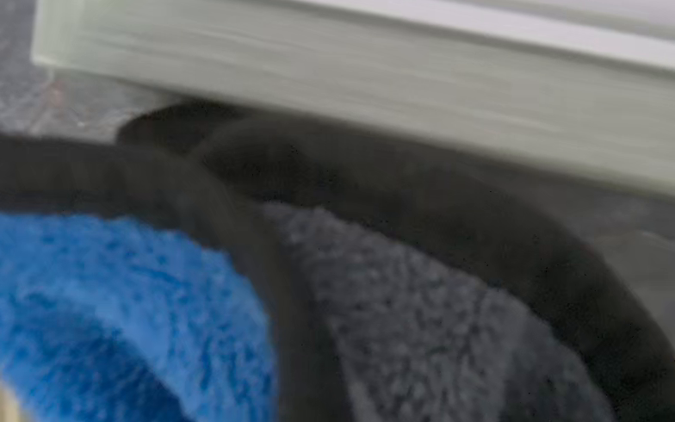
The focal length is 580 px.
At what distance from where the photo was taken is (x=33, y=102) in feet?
0.46

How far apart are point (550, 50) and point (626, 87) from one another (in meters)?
0.01

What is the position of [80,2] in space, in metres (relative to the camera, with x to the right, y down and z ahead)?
(-0.043, -0.033, 0.111)

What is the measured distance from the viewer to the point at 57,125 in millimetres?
138

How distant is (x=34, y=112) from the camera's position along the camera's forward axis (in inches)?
5.49

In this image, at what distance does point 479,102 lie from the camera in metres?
0.10

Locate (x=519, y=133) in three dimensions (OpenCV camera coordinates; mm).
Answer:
(31, -12, 94)

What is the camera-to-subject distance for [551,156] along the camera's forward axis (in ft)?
0.30

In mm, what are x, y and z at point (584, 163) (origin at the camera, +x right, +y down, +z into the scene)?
(41, -7, 91)

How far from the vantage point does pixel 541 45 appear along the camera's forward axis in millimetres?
97

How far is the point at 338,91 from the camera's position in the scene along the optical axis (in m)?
0.10

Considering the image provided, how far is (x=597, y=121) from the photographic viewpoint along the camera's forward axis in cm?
9.2

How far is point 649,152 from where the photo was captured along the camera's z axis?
0.293 feet
